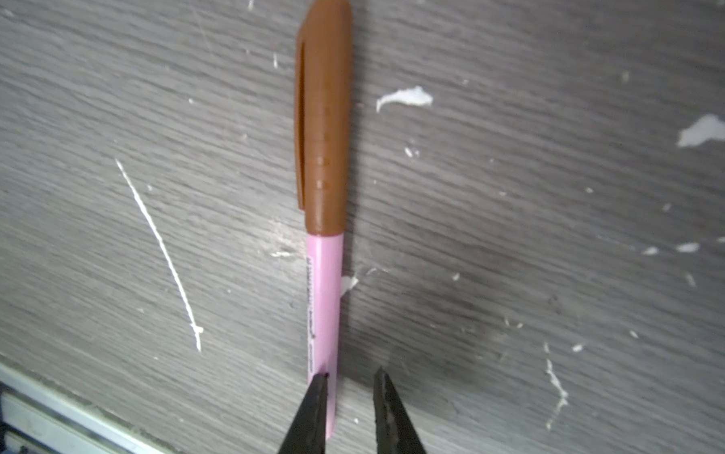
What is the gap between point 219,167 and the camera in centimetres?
9.5

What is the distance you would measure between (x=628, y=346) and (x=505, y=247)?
0.05 metres

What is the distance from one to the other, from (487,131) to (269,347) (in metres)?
0.11

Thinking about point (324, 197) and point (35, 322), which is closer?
point (324, 197)

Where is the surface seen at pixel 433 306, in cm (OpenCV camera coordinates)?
(2.4, 2.5, 9.2)

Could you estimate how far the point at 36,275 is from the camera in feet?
0.40

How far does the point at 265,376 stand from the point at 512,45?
137 millimetres

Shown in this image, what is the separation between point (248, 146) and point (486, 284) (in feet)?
0.29

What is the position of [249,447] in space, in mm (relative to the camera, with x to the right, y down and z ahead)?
(-53, 97, 124)

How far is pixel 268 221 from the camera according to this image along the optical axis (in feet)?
0.32

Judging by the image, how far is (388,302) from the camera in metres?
0.10

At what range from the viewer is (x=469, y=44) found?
7.4cm

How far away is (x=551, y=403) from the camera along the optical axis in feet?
0.31

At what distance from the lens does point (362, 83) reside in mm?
81

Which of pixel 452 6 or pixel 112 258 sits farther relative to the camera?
pixel 112 258

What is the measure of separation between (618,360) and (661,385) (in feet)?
0.05

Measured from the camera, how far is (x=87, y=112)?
0.10 m

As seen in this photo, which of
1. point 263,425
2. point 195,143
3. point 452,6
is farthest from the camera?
point 263,425

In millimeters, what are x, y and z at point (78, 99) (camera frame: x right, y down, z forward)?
(-106, -45, 98)

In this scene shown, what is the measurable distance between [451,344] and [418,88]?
0.257 ft

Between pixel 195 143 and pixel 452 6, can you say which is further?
pixel 195 143

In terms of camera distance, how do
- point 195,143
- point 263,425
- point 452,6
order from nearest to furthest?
1. point 452,6
2. point 195,143
3. point 263,425

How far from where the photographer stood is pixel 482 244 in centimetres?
8.5
